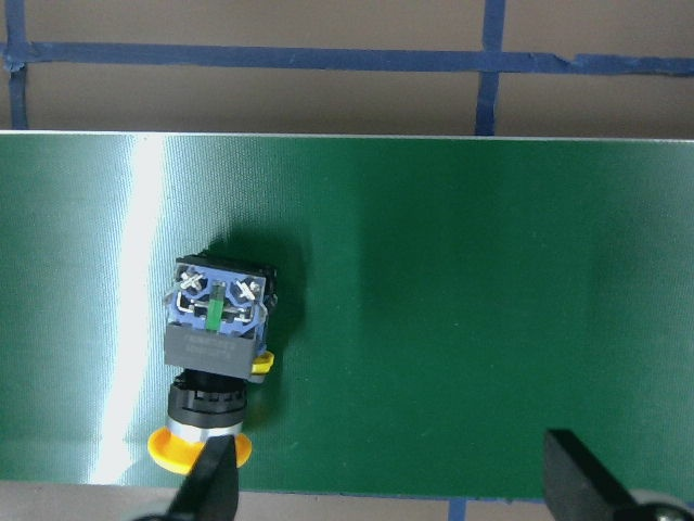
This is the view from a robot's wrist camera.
How far away from the viewer does the point at (x=144, y=437) sit? Round it.
22cm
How far is the point at (x=258, y=474) from me, looking through this camera? Round it.
22cm
Tell me the distance from the camera to the point at (x=523, y=268). Round it.
20cm
Can you estimate how far the point at (x=554, y=227) is from the point at (x=258, y=474)? Round it.
16cm
Quick one: depth of the point at (x=554, y=227)? Round it.
20cm
So how far is the point at (x=144, y=437) from the point at (x=310, y=140)? Round it.
15cm
Please report the distance between the lens and the point at (x=310, y=140). Round it.
19cm
Need the closer of the point at (x=634, y=48) and the point at (x=288, y=200) to the camera.
the point at (x=288, y=200)
